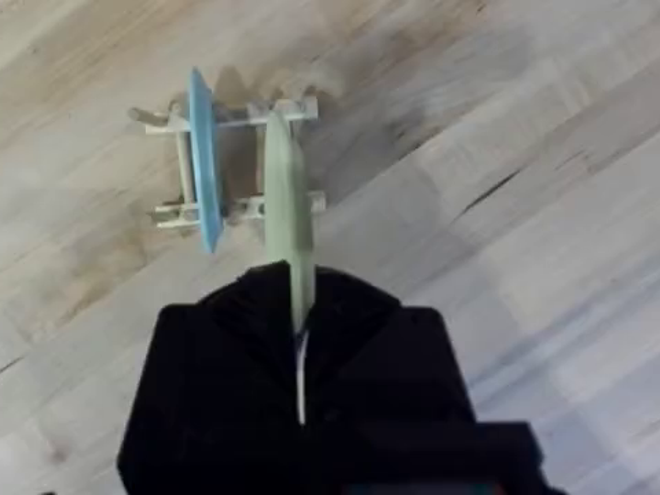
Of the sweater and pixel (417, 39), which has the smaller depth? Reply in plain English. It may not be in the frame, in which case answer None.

None

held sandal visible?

no

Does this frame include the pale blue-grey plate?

yes

